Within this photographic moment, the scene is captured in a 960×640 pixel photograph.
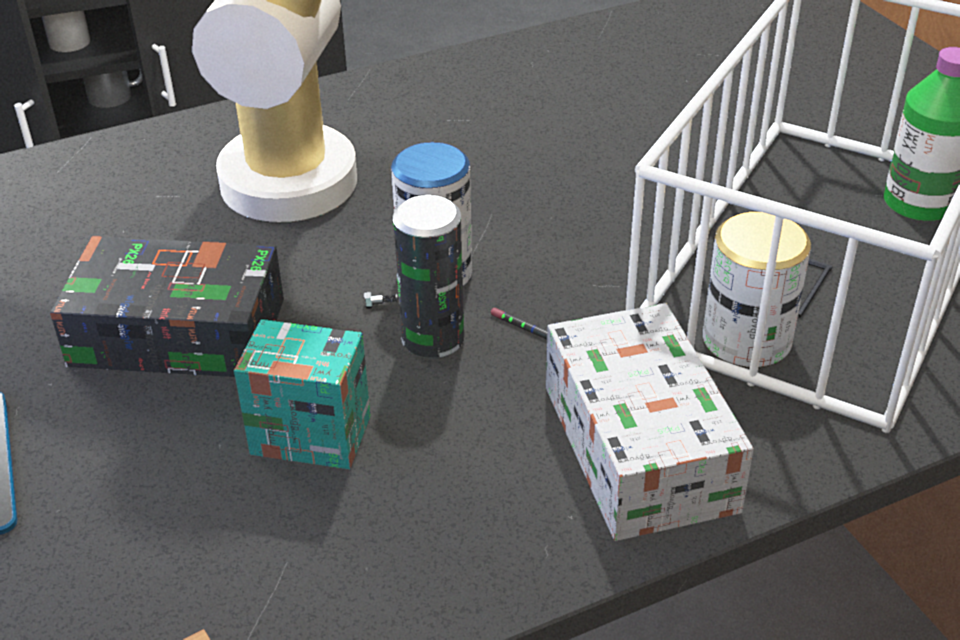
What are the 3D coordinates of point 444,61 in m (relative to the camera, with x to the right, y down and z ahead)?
(-0.040, -0.295, 1.448)

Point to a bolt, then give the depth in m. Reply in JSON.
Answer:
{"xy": [378, 299], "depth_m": 1.108}

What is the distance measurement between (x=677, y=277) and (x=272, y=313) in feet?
1.182

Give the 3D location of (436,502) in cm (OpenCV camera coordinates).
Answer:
(-3.2, 13.5, 94.0)

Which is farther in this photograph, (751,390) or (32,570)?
(751,390)

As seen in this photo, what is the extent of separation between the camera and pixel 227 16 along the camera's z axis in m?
1.087

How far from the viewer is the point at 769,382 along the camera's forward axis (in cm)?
101.9

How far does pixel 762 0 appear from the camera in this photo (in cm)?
155.3

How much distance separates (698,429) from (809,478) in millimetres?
116

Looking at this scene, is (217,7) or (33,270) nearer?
(217,7)

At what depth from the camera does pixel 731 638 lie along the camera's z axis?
5.824 feet

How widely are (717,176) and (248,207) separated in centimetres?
44.0

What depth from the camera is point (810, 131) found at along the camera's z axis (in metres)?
1.303

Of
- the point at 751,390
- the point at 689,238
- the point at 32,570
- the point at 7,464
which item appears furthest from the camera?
the point at 689,238

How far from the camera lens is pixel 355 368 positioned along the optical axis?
0.945 m

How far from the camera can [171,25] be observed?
228.7 cm

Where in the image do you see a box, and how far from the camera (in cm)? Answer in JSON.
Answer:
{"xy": [646, 421], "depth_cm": 90.5}

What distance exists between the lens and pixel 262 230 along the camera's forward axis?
120.3 cm

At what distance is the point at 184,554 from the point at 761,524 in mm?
415
